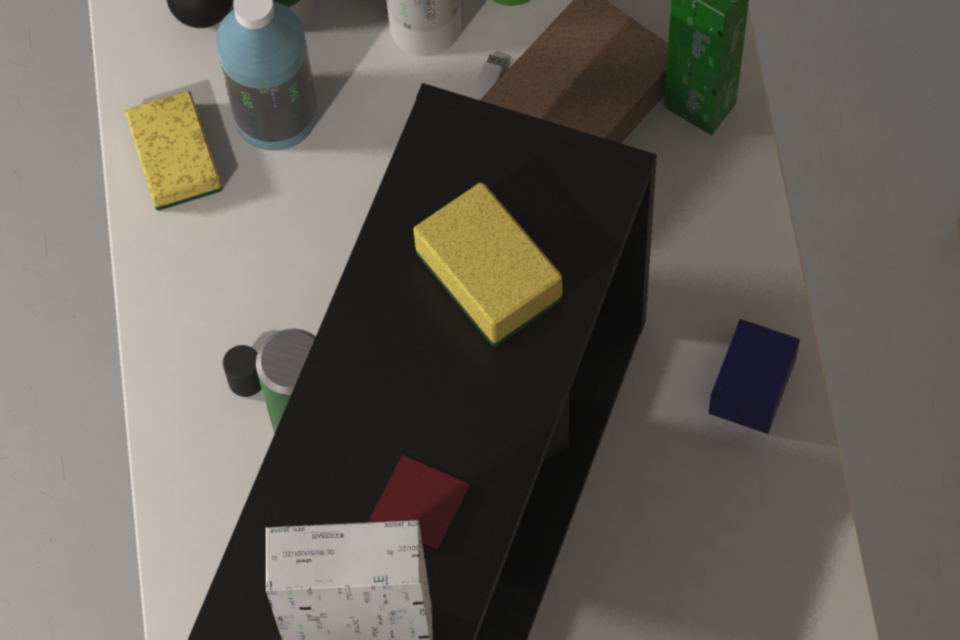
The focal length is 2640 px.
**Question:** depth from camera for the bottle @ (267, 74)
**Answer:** 2.06 meters.

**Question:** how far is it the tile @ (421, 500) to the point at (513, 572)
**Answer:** 0.28 meters.

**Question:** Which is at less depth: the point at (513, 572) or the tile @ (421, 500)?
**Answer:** The tile @ (421, 500).

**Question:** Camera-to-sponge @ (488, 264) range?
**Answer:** 1.76 meters.

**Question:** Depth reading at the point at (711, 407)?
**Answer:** 2.05 meters.

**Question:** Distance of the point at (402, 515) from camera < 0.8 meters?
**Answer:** No.

